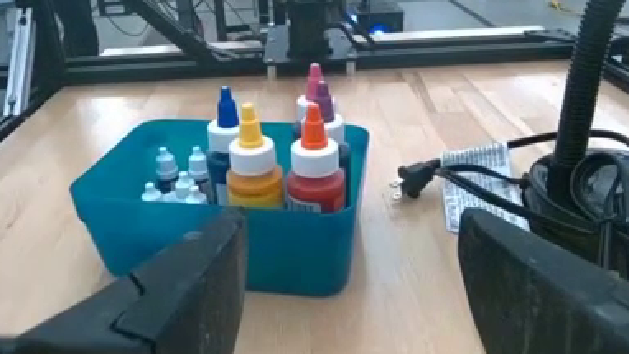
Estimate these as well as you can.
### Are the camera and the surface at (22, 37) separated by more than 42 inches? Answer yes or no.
no

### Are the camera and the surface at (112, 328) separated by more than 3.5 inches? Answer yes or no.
no

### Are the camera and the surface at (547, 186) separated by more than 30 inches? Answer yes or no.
no

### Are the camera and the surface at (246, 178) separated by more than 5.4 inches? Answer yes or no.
yes

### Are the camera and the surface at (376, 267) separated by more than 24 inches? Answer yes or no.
no

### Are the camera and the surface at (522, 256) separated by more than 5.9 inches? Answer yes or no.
no

